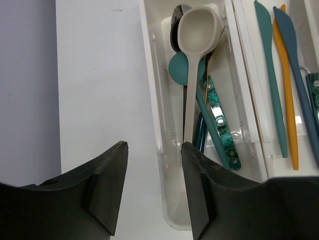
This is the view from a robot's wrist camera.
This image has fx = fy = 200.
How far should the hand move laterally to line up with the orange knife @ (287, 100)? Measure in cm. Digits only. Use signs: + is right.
14.3
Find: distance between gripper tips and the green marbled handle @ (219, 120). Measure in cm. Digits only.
10.8
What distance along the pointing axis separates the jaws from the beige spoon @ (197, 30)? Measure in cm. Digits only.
12.6
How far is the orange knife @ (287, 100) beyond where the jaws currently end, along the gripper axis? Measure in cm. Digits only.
6.9
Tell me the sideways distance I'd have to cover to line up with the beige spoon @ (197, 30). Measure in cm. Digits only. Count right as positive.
4.5
